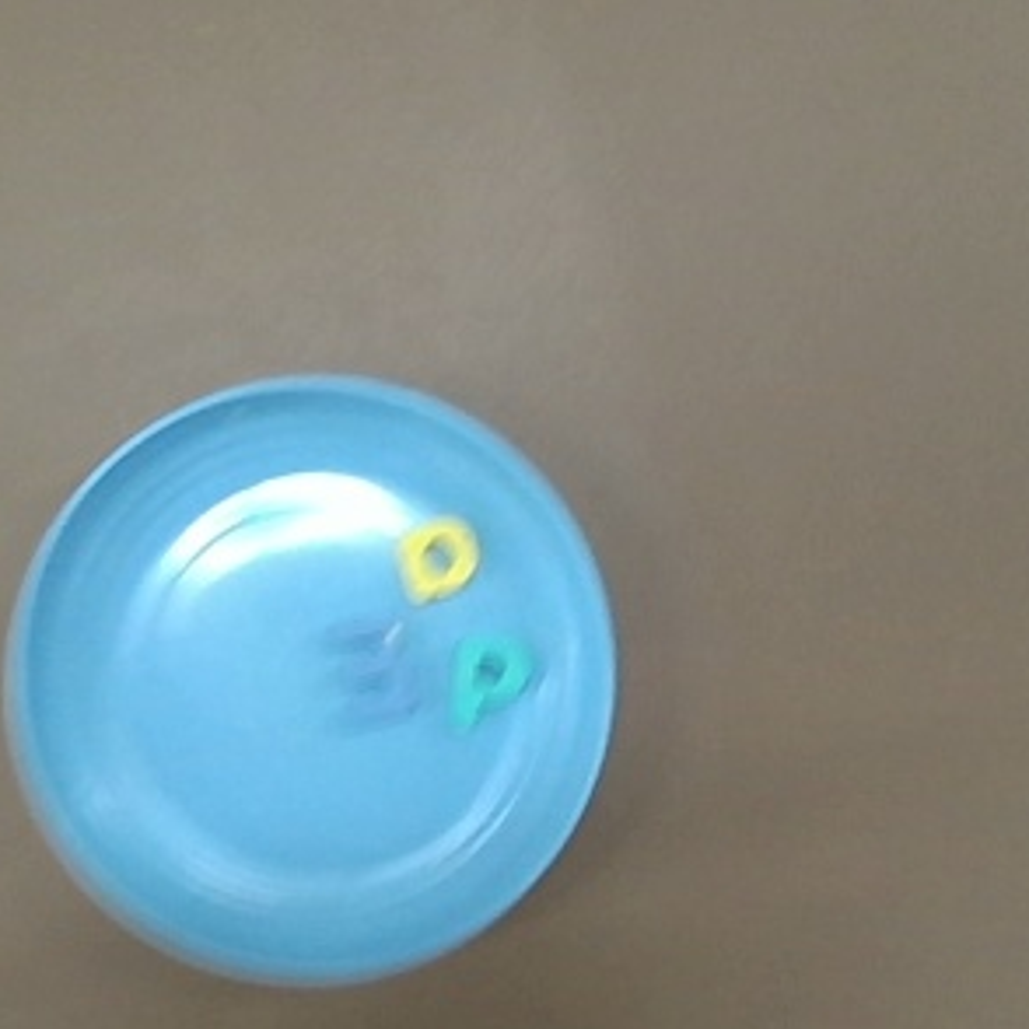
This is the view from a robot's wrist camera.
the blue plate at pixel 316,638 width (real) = 0.198 m.
